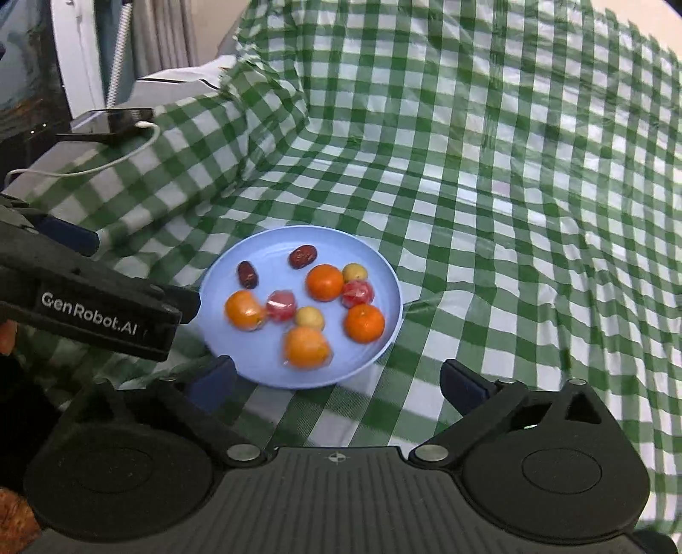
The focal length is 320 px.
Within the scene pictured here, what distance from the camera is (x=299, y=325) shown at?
0.926 feet

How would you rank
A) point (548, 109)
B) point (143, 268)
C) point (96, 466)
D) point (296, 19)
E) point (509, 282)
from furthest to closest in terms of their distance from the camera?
1. point (296, 19)
2. point (548, 109)
3. point (509, 282)
4. point (143, 268)
5. point (96, 466)

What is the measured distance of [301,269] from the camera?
0.347 metres

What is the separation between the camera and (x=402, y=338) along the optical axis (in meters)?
0.298

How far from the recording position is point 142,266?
28.3 cm

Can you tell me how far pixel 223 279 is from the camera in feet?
1.045

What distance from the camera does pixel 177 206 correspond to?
0.339 metres

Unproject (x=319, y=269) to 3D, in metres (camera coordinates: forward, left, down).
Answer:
(0.315, 0.020, -0.015)

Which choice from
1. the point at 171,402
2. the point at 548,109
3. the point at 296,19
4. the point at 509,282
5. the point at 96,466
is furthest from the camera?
the point at 296,19

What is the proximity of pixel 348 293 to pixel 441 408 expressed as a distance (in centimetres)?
13.5

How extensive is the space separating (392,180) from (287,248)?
223mm

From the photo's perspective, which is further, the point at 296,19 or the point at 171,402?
the point at 296,19

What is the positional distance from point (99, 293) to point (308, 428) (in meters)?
0.199

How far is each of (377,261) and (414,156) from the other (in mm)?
284

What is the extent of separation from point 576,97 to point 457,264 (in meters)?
0.429

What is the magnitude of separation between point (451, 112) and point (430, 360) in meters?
0.437

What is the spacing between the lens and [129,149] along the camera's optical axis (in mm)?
289

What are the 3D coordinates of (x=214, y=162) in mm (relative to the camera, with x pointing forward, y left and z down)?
(393, 171, -170)

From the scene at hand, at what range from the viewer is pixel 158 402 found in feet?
0.236

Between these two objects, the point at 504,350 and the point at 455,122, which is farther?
the point at 455,122

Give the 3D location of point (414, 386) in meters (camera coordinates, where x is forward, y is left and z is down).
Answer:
(0.264, -0.066, 0.088)

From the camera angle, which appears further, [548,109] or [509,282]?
[548,109]

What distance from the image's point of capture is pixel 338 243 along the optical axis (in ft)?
1.186
